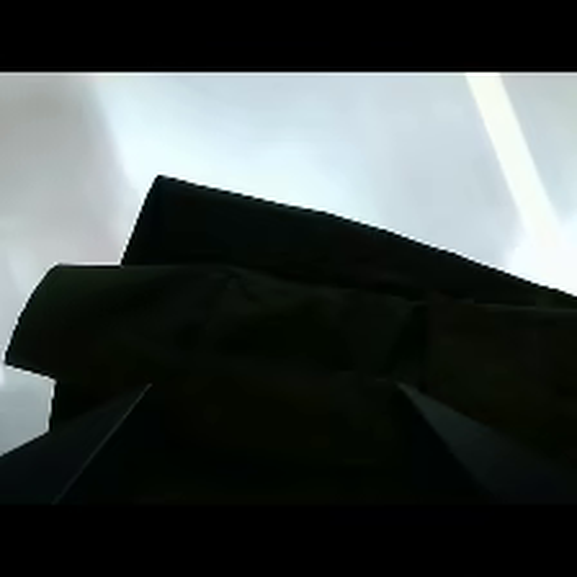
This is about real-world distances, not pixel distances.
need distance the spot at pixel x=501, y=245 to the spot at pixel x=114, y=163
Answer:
roughly 11 inches
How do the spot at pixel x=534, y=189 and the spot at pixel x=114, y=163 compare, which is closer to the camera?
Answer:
the spot at pixel x=114, y=163
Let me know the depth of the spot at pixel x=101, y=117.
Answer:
roughly 16 inches
